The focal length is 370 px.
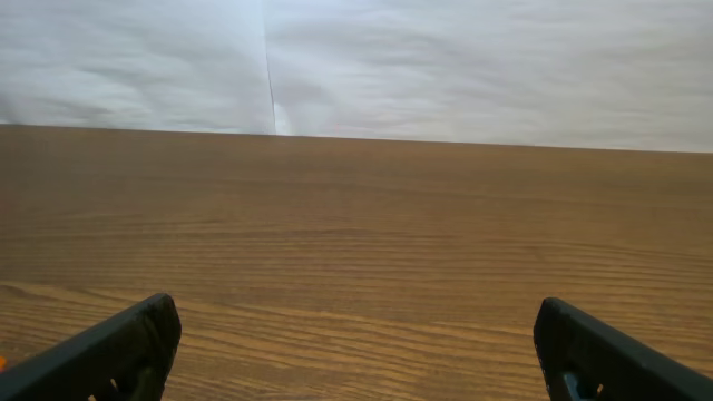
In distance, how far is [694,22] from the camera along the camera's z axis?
0.49 meters

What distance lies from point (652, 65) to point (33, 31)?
982 mm

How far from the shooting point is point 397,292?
0.33 meters

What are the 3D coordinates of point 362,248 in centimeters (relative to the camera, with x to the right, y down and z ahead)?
(0.8, 4.7, 38.7)

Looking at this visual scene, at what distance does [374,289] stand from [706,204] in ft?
1.45

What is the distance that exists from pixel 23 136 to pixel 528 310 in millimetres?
866

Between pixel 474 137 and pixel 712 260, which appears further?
pixel 474 137

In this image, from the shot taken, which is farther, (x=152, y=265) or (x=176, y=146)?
(x=176, y=146)

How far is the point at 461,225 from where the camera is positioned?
419mm

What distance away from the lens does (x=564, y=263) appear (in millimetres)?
363

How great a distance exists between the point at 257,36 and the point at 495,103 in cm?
39.1

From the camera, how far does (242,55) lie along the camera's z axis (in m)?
0.59

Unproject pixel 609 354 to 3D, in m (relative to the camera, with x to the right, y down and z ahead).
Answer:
(0.050, 0.030, 0.072)

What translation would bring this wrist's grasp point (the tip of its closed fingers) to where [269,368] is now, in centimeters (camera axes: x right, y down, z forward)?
(-6.4, 9.1, 17.1)

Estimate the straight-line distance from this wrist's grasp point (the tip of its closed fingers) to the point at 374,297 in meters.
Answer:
0.24

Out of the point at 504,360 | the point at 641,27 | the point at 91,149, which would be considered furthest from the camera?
the point at 91,149

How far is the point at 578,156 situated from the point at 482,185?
19.7 cm

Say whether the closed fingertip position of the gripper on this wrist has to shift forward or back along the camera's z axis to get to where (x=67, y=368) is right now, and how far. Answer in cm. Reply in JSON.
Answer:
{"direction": "back", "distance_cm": 3.4}

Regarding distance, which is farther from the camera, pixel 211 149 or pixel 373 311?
pixel 211 149

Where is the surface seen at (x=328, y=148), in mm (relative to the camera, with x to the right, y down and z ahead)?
(-44, -92, 605)

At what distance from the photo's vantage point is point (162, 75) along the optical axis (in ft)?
2.06

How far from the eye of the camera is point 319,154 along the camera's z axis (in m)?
0.58

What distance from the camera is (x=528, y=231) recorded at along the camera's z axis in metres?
0.41

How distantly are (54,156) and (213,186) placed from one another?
0.32 m

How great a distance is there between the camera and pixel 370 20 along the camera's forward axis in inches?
21.33

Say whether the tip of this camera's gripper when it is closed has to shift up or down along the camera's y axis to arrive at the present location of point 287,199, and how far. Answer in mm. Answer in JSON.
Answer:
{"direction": "up", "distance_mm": 36}

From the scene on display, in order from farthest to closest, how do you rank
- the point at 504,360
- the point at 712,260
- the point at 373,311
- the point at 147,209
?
the point at 147,209 → the point at 712,260 → the point at 373,311 → the point at 504,360
